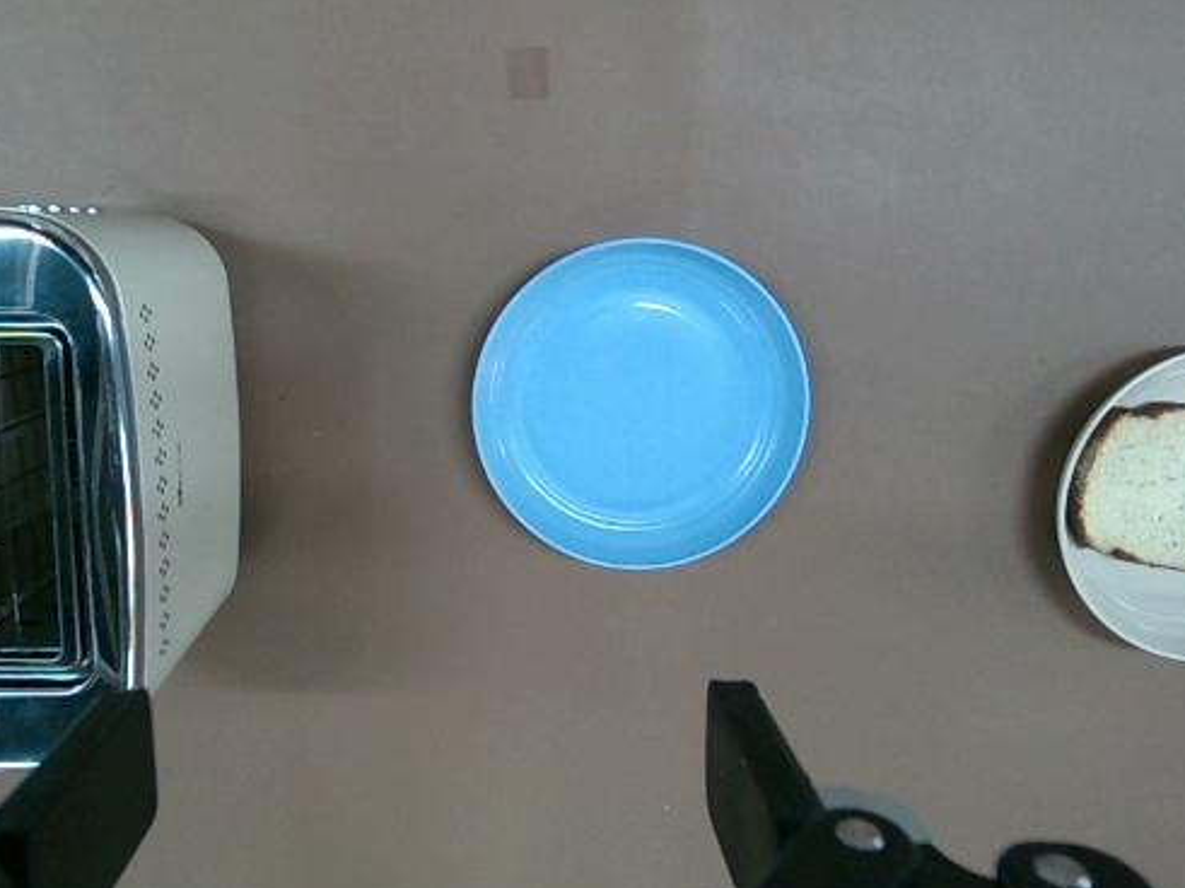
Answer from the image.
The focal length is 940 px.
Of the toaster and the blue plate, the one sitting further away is the blue plate.
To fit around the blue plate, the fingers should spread 19.9 centimetres.
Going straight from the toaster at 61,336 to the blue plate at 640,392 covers 32.3 centimetres.
